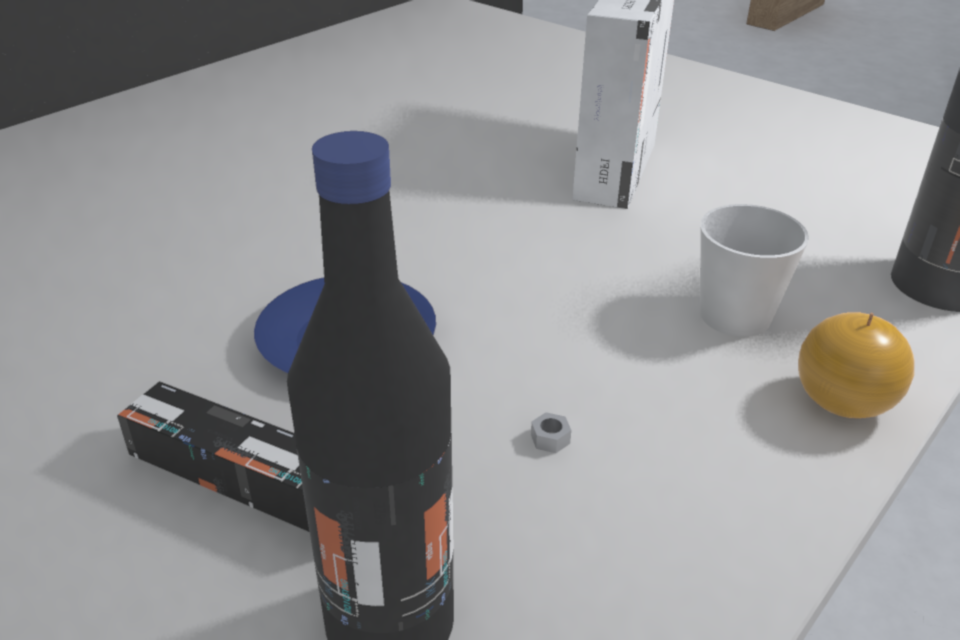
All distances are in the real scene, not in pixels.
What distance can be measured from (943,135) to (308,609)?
61.6cm

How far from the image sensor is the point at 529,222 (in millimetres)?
902

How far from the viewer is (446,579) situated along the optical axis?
479 millimetres

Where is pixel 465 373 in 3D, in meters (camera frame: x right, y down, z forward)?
(-0.012, 0.043, 0.707)

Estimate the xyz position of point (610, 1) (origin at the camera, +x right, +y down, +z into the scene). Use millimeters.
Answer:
(126, -308, 859)

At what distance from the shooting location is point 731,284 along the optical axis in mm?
716

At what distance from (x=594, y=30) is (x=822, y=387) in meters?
0.40

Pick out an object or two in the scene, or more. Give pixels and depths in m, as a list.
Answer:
- cup [744, 278]: 0.707 m

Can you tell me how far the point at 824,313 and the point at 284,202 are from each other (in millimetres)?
542

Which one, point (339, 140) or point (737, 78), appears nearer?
point (339, 140)

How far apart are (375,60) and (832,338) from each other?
0.84 metres

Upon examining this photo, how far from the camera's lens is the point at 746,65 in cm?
317.2

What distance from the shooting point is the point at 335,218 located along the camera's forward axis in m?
0.35

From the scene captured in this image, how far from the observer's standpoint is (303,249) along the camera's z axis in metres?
0.86

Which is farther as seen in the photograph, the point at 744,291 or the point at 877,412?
the point at 744,291

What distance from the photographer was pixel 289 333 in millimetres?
736

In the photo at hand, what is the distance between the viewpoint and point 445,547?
463mm

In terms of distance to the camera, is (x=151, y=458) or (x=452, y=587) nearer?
(x=452, y=587)
